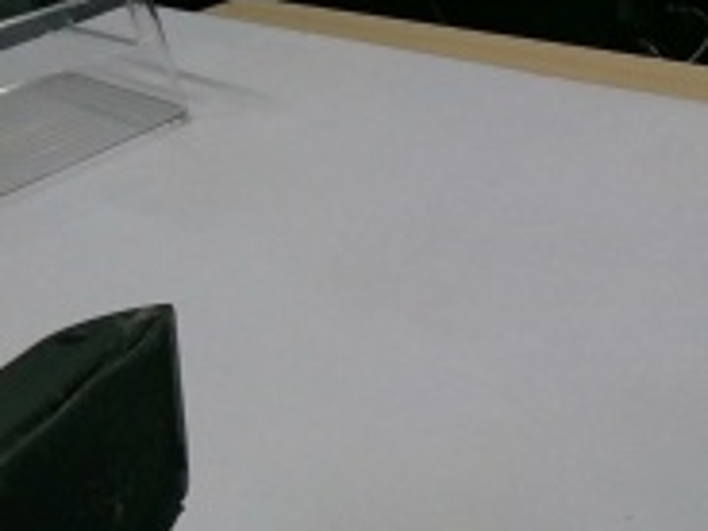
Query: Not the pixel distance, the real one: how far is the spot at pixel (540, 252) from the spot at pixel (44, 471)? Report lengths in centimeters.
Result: Just about 26.3 centimeters.
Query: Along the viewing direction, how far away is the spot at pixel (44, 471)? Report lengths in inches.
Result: Roughly 2.7 inches.
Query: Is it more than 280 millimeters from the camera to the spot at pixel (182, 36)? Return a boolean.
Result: True
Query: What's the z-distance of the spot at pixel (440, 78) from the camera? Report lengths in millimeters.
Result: 476 millimeters or so.
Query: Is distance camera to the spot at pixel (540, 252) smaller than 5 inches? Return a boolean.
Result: False
